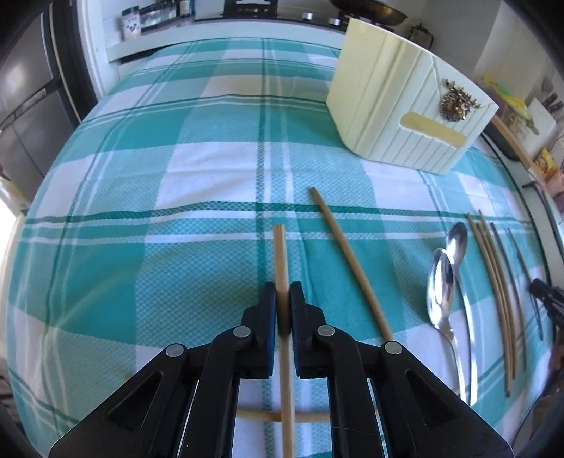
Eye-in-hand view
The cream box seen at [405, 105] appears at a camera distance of 14 centimetres.
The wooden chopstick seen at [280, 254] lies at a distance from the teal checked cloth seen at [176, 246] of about 7 centimetres.
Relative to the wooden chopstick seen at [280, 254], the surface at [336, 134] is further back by 8 centimetres.
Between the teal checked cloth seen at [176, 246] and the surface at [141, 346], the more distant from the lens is the teal checked cloth seen at [176, 246].
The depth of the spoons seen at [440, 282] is 12 centimetres.
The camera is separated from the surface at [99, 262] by 12 centimetres.
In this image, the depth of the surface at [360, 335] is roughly 12 centimetres.
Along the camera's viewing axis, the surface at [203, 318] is 11 centimetres out.
